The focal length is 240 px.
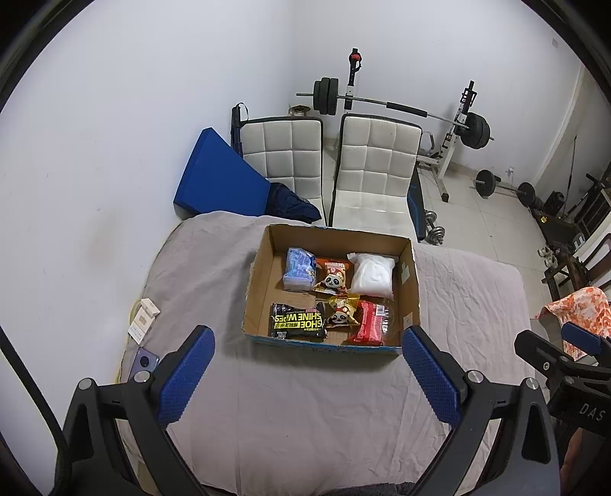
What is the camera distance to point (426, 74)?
134.3cm

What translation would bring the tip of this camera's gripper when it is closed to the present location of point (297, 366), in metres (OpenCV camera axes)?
(-0.018, 0.191, 0.322)

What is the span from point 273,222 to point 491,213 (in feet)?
7.508

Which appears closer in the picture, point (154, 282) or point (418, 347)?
point (418, 347)

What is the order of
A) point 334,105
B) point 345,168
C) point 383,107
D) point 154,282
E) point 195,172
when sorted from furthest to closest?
point 383,107, point 334,105, point 345,168, point 195,172, point 154,282

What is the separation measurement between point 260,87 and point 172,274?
110.5cm

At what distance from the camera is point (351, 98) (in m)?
1.491

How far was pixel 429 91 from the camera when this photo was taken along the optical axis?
4.834 feet

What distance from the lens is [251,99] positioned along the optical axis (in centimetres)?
97.2

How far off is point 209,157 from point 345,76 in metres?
1.616

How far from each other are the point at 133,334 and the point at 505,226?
277.3cm

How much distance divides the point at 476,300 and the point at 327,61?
2.009 m

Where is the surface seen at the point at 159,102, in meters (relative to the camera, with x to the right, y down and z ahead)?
(-0.396, -0.420, 0.432)

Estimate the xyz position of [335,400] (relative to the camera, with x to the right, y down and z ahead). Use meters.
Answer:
(0.058, 0.289, 0.411)

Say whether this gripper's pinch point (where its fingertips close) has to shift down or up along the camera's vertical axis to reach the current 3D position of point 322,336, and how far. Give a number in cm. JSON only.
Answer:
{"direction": "down", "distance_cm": 12.9}

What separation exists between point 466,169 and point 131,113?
2867 millimetres

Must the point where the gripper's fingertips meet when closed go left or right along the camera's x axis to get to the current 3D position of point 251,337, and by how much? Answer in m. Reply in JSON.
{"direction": "left", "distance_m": 0.102}

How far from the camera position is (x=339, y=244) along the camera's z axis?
1.803ft

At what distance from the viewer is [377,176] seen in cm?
111.5

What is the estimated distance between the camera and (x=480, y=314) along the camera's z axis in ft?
1.652

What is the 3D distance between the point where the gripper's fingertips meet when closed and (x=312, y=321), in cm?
37.0

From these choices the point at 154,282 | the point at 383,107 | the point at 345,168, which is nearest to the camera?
the point at 154,282

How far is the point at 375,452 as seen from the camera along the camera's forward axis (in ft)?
1.120

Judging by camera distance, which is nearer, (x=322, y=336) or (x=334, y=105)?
(x=322, y=336)

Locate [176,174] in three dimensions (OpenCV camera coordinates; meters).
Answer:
(-0.395, -0.254, 0.598)

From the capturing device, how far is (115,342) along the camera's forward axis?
0.408 meters
